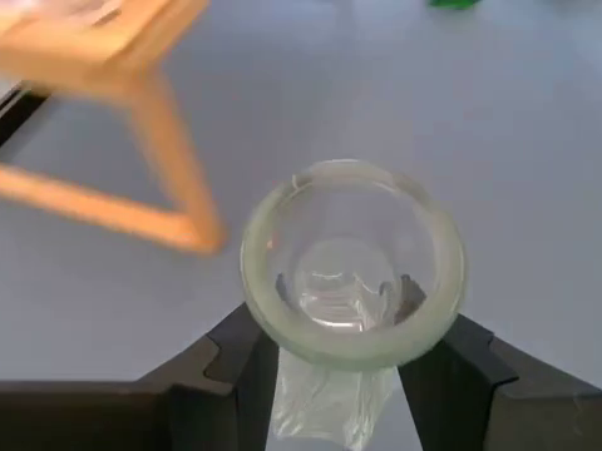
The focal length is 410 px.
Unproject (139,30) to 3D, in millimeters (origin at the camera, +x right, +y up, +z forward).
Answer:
(-66, 80, 165)

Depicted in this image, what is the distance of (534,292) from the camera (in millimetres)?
270

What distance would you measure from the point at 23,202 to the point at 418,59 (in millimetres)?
387

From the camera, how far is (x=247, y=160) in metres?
0.348

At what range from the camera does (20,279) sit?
0.296 m

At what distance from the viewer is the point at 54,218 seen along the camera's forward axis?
0.325 metres

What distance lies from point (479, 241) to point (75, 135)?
0.363m

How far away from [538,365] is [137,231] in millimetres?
298

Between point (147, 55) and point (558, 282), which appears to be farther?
point (558, 282)

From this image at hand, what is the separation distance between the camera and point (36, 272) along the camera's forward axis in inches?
11.76

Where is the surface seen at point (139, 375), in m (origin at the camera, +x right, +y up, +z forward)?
(-0.102, -0.095, 0.254)

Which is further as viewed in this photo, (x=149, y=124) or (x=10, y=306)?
(x=10, y=306)

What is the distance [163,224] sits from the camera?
30.6 centimetres

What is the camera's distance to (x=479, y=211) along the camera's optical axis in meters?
0.306

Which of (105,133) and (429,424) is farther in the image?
(105,133)

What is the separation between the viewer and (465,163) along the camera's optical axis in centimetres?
33.2

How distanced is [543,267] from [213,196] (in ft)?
0.814
